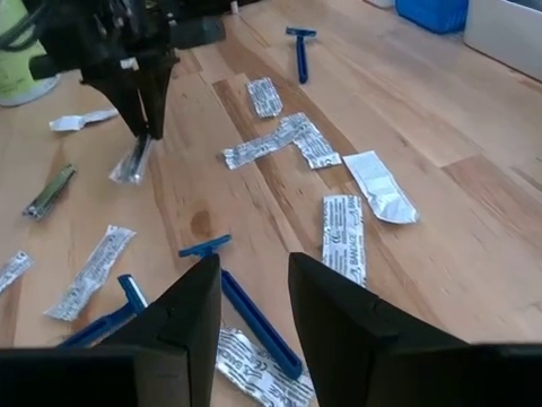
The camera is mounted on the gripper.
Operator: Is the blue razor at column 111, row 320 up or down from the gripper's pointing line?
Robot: In gripper coordinates, the vertical direction toward the blue razor at column 111, row 320 is down.
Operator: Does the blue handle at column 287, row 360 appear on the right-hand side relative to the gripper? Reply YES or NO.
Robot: YES
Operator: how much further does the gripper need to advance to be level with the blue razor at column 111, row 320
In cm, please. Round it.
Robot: Roughly 11 centimetres.
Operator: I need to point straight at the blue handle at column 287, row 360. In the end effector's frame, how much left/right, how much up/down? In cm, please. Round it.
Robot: The gripper should go 3 centimetres to the right and 10 centimetres down.
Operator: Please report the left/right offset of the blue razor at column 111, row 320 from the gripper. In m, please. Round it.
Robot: Looks like 0.09 metres to the left.
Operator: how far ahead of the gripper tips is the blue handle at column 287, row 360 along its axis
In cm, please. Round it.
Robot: Around 7 centimetres forward.
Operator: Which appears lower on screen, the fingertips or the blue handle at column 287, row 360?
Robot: The blue handle at column 287, row 360 is lower in the 2D image.
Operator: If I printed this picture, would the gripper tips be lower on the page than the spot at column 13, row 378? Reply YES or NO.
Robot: NO.
